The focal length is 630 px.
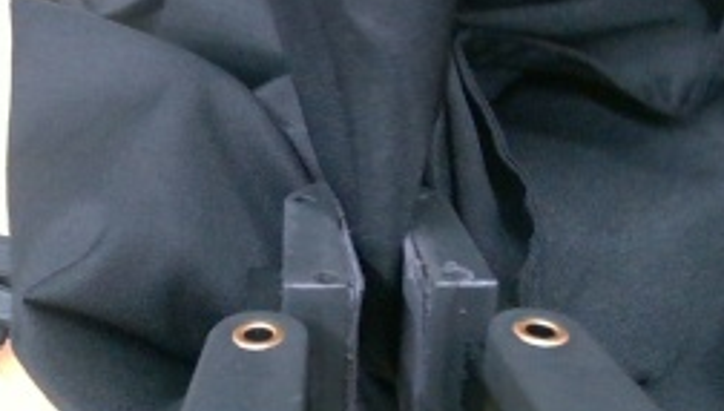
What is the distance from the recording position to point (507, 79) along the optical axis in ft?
0.651

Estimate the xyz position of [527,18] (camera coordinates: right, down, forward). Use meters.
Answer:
(0.046, -0.053, 0.179)

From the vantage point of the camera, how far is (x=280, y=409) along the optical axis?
60 millimetres

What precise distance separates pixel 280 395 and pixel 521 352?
0.027 meters

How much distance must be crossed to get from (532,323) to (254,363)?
0.107 ft

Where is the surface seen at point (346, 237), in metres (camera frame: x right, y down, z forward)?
(-0.003, 0.005, 0.094)

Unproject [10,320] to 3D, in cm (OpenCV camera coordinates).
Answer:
(-8.9, 2.9, 15.1)

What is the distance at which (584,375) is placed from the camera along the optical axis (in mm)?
66

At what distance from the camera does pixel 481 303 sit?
0.081 m

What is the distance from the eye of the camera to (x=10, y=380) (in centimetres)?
17.9

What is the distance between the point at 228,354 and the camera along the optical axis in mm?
68

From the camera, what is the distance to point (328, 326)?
8.0 cm

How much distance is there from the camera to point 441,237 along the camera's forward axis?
0.092 m

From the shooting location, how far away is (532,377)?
0.066m
